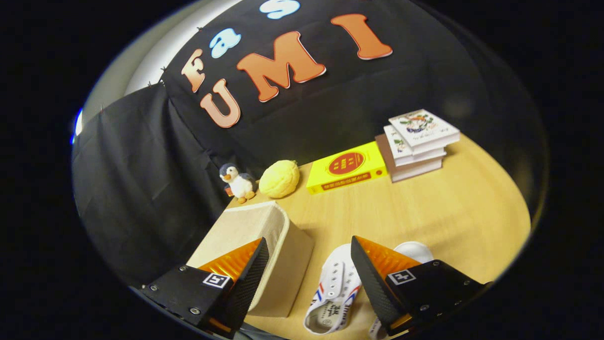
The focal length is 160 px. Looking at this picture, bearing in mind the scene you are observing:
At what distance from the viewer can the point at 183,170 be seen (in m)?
1.000

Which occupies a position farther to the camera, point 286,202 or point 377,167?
point 286,202

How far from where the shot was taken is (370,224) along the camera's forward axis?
32.2 cm

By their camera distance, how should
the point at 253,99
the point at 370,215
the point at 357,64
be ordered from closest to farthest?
1. the point at 370,215
2. the point at 357,64
3. the point at 253,99

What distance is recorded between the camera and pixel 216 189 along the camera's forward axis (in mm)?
1120

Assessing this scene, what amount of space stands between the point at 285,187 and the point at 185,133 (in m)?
0.998

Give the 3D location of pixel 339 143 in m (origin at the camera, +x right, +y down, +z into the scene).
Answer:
(0.182, -0.148, 0.773)

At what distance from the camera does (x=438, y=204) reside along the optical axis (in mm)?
251

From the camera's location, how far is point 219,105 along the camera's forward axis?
2.674 feet

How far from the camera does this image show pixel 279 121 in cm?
79.1

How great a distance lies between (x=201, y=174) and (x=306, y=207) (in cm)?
94.9

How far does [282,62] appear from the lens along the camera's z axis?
58.6cm

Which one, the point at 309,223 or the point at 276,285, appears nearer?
the point at 276,285

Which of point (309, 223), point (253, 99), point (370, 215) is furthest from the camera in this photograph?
point (253, 99)

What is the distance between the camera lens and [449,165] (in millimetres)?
307

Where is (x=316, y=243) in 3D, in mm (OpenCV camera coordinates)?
(32, 199, 351)

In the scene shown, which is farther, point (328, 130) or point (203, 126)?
point (203, 126)

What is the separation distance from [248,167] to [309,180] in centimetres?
64.2

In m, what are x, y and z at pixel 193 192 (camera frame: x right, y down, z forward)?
(-0.818, 0.192, 1.027)

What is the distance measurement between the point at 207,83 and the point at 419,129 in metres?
1.083

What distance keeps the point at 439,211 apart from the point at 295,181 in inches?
19.24

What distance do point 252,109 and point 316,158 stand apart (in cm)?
45.5

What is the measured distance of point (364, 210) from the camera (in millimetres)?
369
